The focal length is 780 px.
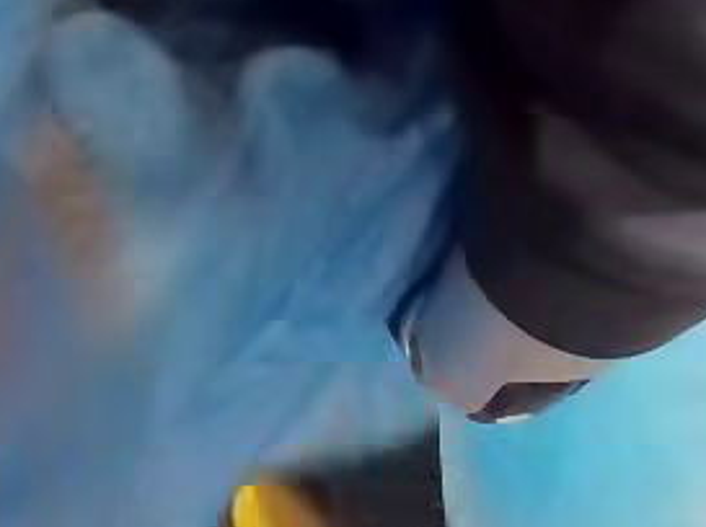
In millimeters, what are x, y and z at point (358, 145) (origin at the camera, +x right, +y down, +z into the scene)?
(1, -14, 96)

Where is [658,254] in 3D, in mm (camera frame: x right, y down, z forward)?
(29, -1, 71)

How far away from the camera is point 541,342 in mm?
89

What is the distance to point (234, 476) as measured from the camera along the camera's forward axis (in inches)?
5.95

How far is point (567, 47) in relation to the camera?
6.0 cm

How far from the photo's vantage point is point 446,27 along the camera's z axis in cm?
7.9

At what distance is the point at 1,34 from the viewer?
107mm

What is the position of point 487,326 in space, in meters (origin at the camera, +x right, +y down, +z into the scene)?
(0.016, 0.008, 0.091)

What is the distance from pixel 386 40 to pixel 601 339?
0.143 feet

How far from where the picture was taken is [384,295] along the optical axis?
10.4cm

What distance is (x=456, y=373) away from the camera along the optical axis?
0.101 metres

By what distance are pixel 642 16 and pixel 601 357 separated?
0.154ft

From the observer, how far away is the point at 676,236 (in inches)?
2.72

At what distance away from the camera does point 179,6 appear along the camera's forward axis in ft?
0.336
